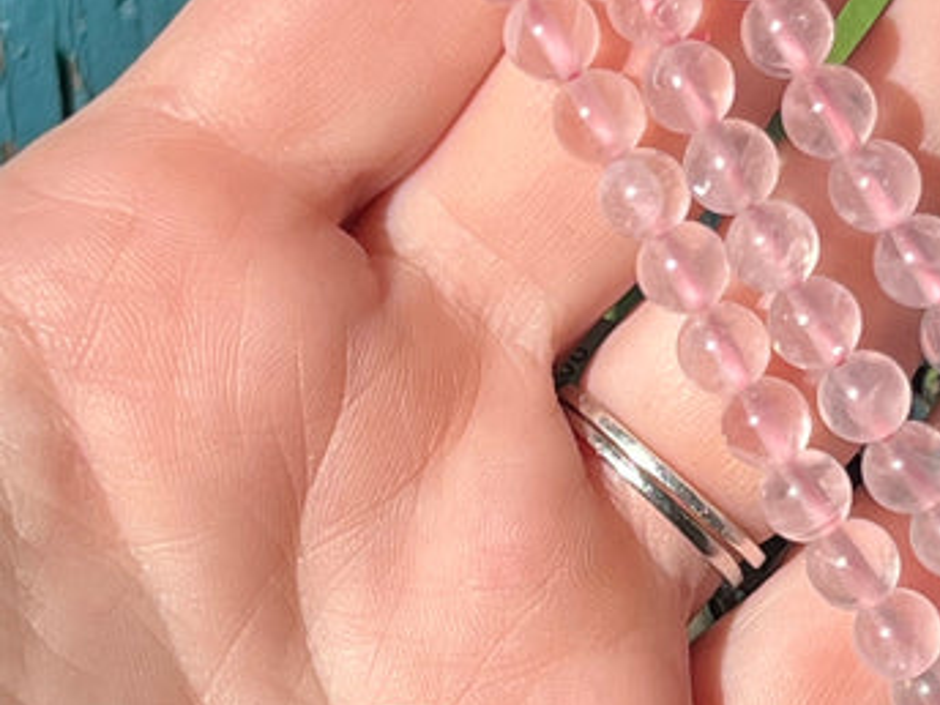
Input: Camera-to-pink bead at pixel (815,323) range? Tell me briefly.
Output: About 0.187 metres.
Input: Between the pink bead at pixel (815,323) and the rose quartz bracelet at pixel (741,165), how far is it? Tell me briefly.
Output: Around 0.012 metres, point to point.
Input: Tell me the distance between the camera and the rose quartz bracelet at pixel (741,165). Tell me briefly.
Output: About 0.185 metres from the camera.
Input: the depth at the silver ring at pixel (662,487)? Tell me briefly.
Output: 0.193 metres, roughly.
